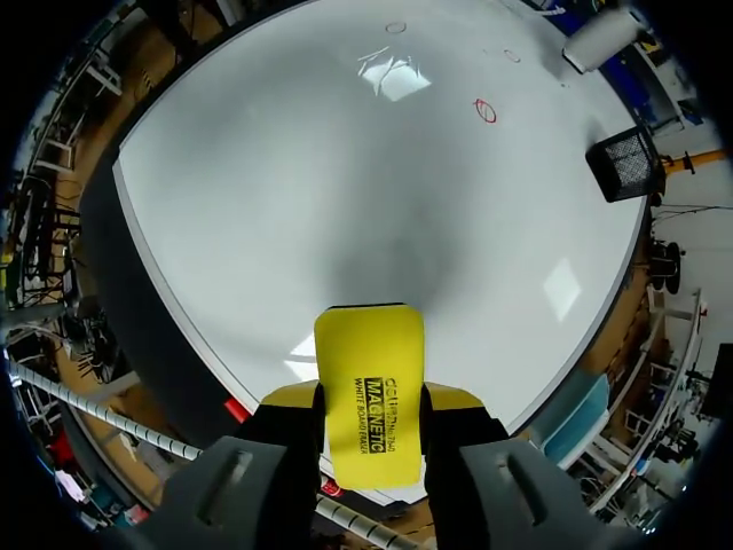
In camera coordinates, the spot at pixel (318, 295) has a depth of 17.3 cm.
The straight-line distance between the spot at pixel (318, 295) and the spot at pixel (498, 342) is 15.5 cm.
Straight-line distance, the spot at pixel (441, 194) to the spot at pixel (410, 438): 16.6 cm.
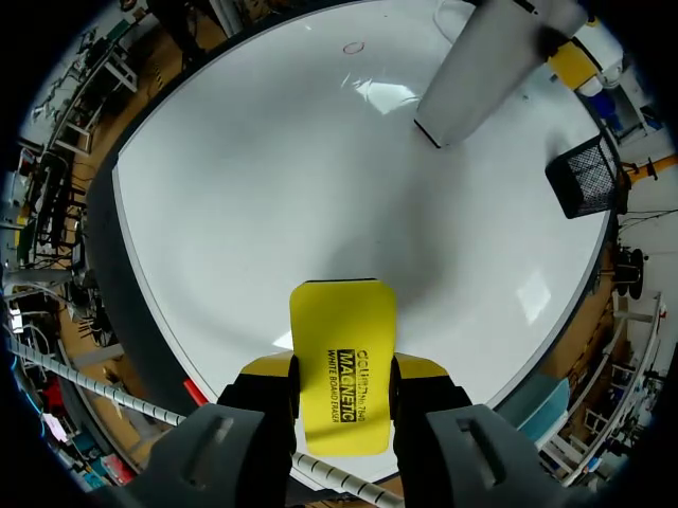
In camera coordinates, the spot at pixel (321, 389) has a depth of 9.0 cm.
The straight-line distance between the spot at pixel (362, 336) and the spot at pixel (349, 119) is 18.6 cm.
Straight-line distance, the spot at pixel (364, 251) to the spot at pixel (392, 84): 18.4 cm.
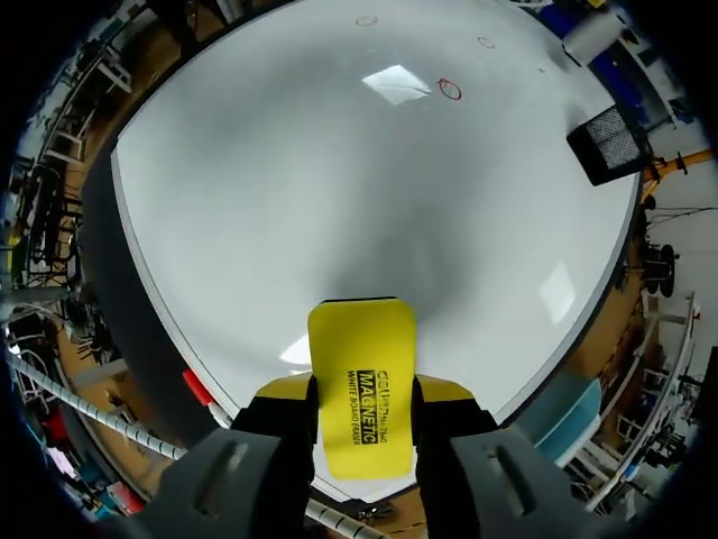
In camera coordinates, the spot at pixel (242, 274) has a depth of 16.1 cm.
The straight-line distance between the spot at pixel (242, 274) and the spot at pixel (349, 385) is 11.9 cm.
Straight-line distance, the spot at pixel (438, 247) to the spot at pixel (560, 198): 15.5 cm.
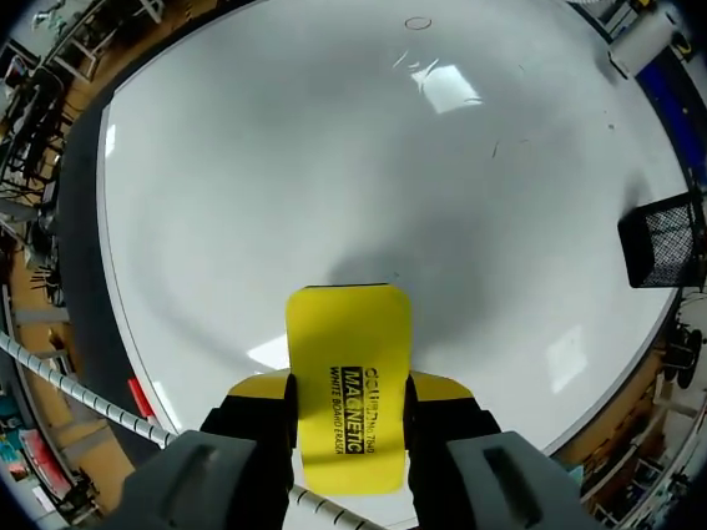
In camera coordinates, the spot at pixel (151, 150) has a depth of 17.0 cm.
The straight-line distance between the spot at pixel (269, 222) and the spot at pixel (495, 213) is 15.2 cm.
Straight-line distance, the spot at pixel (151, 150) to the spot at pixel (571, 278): 37.6 cm.
